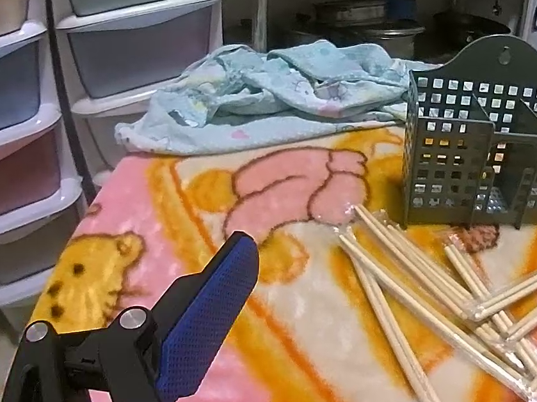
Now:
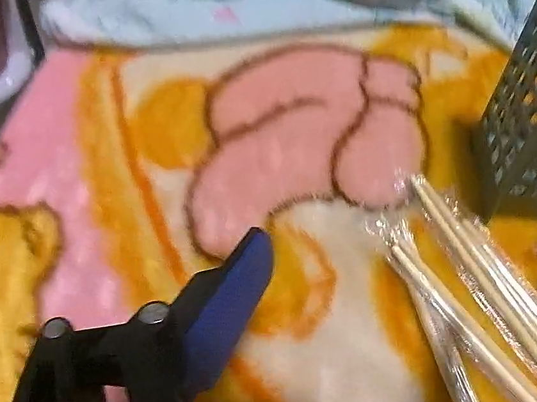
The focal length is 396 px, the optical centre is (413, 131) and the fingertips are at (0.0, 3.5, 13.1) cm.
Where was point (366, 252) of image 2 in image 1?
[327, 243]
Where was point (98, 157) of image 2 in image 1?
[166, 208]
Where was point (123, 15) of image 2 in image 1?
[171, 135]
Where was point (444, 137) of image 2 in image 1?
[380, 187]
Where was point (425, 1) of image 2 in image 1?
[371, 112]
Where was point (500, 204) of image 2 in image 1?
[409, 213]
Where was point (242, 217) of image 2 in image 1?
[255, 231]
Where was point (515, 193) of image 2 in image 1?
[417, 205]
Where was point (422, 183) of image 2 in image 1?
[360, 208]
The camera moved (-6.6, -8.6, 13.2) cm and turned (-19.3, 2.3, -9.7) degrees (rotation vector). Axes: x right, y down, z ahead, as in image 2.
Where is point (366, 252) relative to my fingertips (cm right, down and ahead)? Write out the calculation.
Match in image 1: (327, 243)
Lens distortion: small
Without the rotation = (327, 243) rotated by (19.3, -2.3, 9.7) degrees = (307, 91)
Parallax in y = 91 - 252 = -161 px
Pixels from centre = 91 - 131 = -40 px
Depth = (focal length * move down - pixels from centre * move ahead) / parallax = (396 * (-8.6) - (-40) * 13.2) / (-161) = (-3405.6 - (-528)) / (-161) = -2877.6 / (-161) = 17.9 cm
Right of the camera: about -2.2 cm
Down from the camera: about 5.7 cm
From the fingertips = (right, down, depth) - fingertips = (-2.2, 5.7, 17.9) - (0.0, 3.5, 13.1) = (-2.2, 2.2, 4.8) cm
Is that point where the fingertips would close? no
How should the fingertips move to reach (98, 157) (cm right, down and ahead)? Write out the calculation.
Match in image 1: (166, 208)
Lens distortion: large, but it has little effect on this depth
Without the rotation = (166, 208) rotated by (19.3, -2.3, 9.7) degrees = (142, 28)
Parallax in y = 28 - 157 = -129 px
Pixels from centre = 28 - 131 = -103 px
Depth = (focal length * move down - pixels from centre * move ahead) / parallax = (396 * (-8.6) - (-103) * 13.2) / (-129) = (-3405.6 - (-1359.6)) / (-129) = -2046 / (-129) = 15.9 cm
Right of the camera: about -16.5 cm
Down from the camera: about 1.4 cm
From the fingertips = (right, down, depth) - fingertips = (-16.5, 1.4, 15.9) - (0.0, 3.5, 13.1) = (-16.5, -2.1, 2.8) cm
Is that point where the fingertips would close? no
